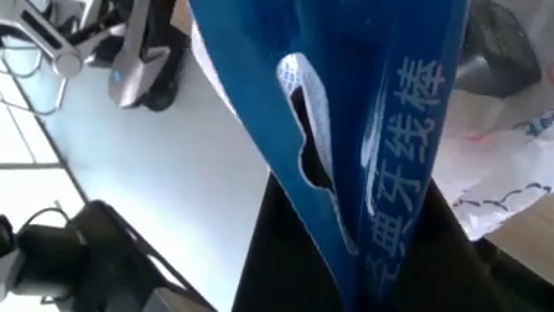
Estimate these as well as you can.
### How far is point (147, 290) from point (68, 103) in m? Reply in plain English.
Just about 2.6 m.

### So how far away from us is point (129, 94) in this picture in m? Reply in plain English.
Around 1.8 m.

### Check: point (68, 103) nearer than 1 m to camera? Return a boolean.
False

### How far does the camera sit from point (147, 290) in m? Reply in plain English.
0.5 m, roughly.

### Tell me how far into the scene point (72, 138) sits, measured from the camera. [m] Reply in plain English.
The depth is 2.7 m.

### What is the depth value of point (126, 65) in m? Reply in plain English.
I'd estimate 1.8 m.

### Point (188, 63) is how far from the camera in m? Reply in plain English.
Close to 1.9 m.

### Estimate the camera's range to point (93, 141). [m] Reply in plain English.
Looks like 2.6 m.

